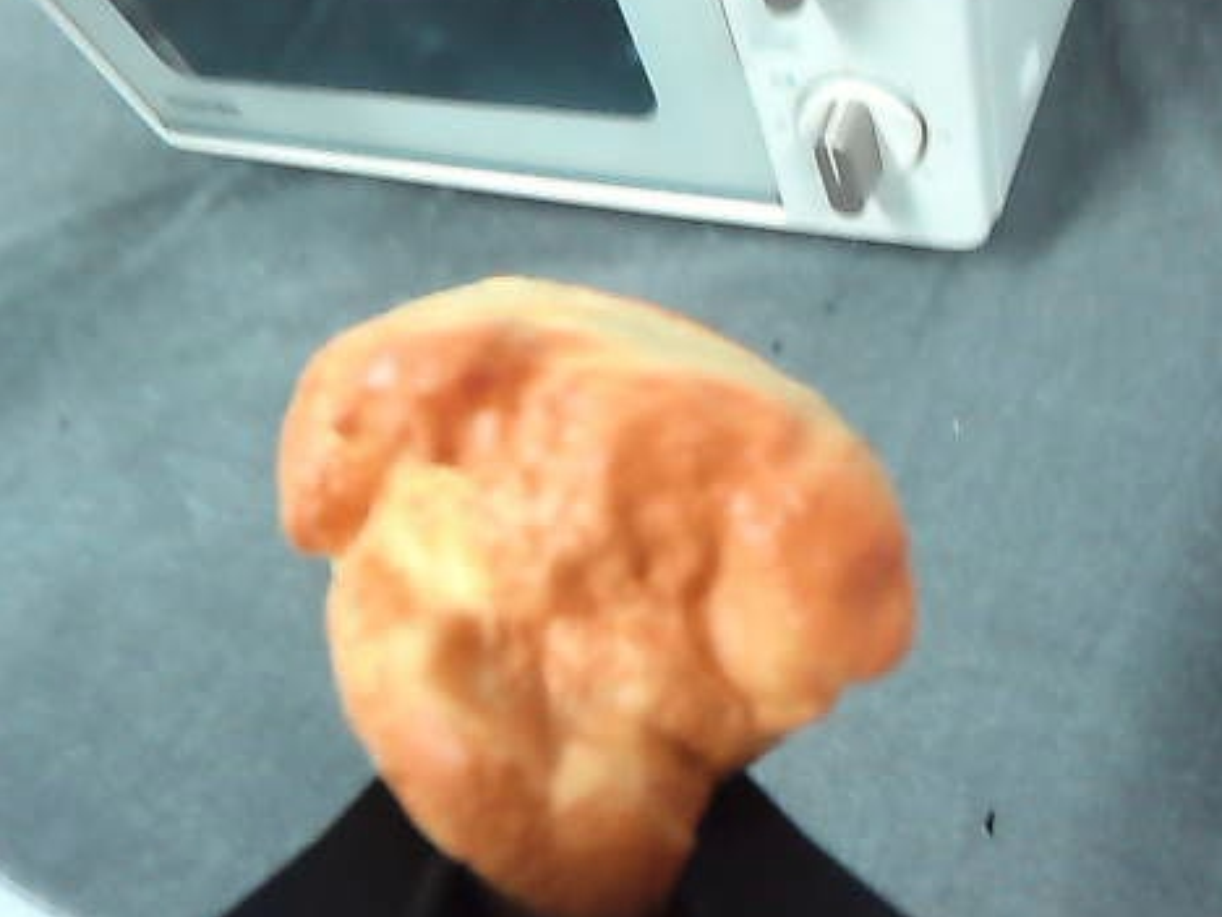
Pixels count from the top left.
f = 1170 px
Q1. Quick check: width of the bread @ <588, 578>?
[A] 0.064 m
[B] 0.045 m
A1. [B] 0.045 m

